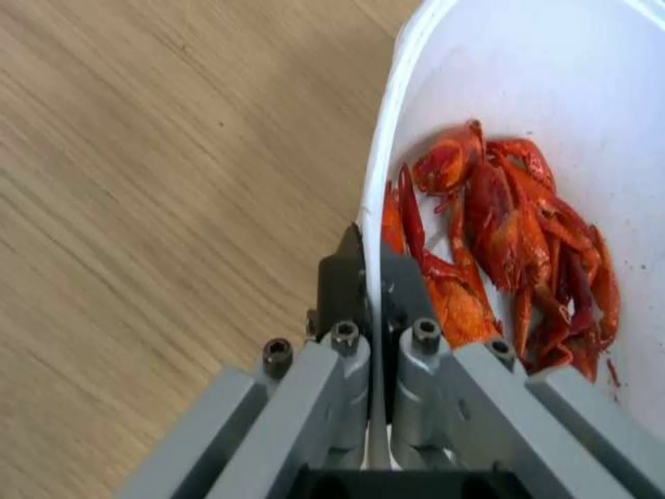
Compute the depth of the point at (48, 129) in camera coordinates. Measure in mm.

171mm

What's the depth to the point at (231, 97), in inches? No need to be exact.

8in

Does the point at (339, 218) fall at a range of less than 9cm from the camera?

no

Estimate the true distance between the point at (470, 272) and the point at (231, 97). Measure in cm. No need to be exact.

16cm

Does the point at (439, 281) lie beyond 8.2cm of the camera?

yes

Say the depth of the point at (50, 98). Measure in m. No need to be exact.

0.17m

